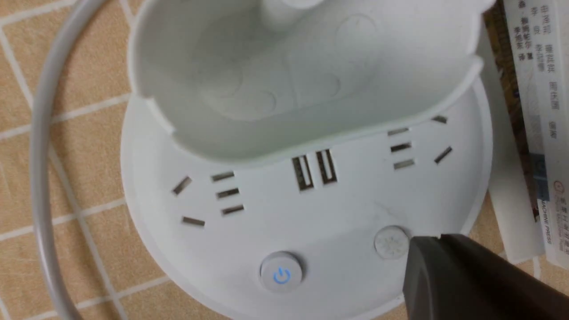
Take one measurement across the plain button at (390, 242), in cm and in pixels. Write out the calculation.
True span ≈ 1.4 cm
Endpoints: (389, 259), (393, 225)
Span in pixels = √((393 - 389)² + (259 - 225)²) = 34 px
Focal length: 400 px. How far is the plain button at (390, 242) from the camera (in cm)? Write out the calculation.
Depth = focal length · true span / span in pixels = 400 · 1.4 / 34 = 16.5 cm
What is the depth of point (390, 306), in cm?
16.4
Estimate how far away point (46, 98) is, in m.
0.16
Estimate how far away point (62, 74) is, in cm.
15.8
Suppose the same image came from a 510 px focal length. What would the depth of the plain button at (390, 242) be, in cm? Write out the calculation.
Depth = focal length · true span / span in pixels = 510 · 1.4 / 34 = 21.0 cm
